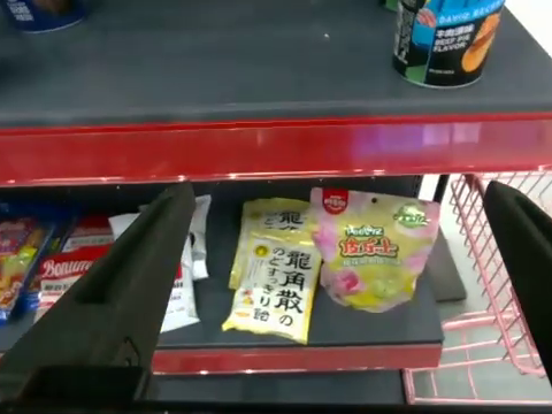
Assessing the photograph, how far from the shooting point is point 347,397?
89.8cm

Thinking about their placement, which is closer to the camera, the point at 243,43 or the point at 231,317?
the point at 243,43

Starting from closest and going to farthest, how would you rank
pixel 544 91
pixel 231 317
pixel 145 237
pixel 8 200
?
pixel 145 237 < pixel 544 91 < pixel 231 317 < pixel 8 200

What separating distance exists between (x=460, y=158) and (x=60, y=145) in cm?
26.4

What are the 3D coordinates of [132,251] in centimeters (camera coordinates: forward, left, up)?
(9.8, 3.6, -1.1)

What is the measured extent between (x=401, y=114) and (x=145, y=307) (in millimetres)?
199

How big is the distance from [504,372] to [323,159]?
1.065 meters

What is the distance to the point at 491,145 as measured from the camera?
24.0cm

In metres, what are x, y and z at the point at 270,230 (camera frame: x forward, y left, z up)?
(0.691, 0.008, -0.043)

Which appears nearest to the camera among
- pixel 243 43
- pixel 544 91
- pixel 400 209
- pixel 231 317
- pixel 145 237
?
pixel 145 237

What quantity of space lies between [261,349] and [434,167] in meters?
0.438

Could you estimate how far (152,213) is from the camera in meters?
0.109

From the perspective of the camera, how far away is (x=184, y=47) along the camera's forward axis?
1.069 ft

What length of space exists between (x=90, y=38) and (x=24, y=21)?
6.6 centimetres

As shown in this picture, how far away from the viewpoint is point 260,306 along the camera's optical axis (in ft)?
1.987

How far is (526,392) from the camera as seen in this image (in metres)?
0.947

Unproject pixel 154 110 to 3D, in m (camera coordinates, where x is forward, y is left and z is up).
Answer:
(0.253, 0.079, 0.063)

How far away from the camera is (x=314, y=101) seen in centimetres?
24.4

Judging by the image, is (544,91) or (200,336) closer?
(544,91)

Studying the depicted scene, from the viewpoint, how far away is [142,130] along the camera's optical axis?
0.814ft

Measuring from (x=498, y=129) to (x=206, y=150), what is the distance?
0.191 meters

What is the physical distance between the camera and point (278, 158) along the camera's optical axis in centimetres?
24.7

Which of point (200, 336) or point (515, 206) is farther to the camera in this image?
point (200, 336)
